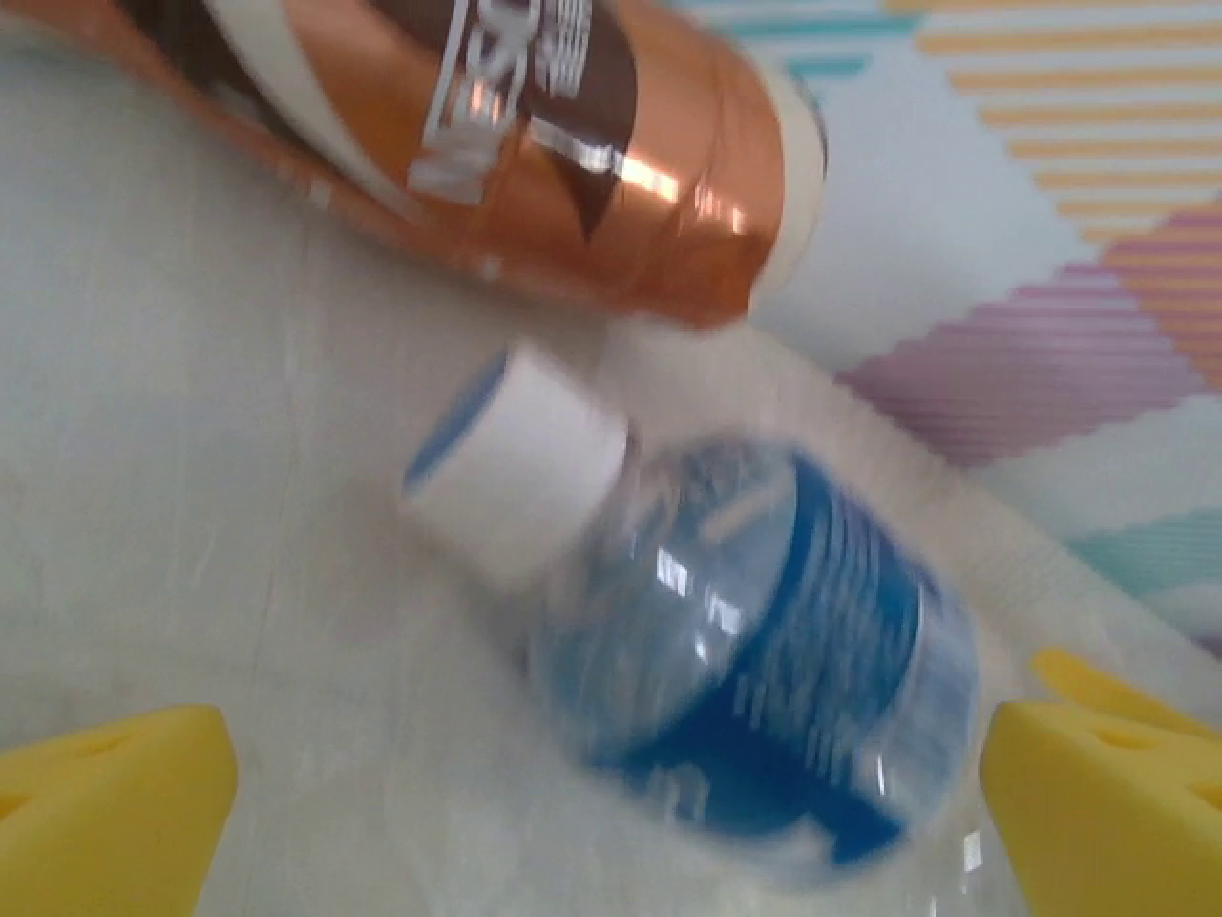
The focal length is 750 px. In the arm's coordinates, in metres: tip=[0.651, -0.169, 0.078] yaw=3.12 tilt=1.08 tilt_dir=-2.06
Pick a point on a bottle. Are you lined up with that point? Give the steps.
Bottle: pixel (745, 654)
Going straight down, the gripper lands at: (431, 765)
Gap right in the picture ≈ 0.019 m
Gap up in the picture ≈ 0.012 m
Picture right, in the arm's axes = (cos(yaw), sin(yaw)) = (cos(3.12), sin(3.12)) = (-1.000, 0.022)
Picture up, in the arm's axes = (-sin(yaw), cos(yaw)) = (-0.022, -1.000)
Move = gap right · picture right + gap up · picture up = 0.019 · (-1.000, 0.022) + 0.012 · (-0.022, -1.000) = (-0.019, -0.012) m
Target = tip + move = (0.651, -0.169) + (-0.019, -0.012) = (0.632, -0.181) m
Length of the move = √((-0.019)² + (-0.012)²) = 0.022 m
Lined up (within 0.02 m)? 0.022 ≥ 0.02, so no
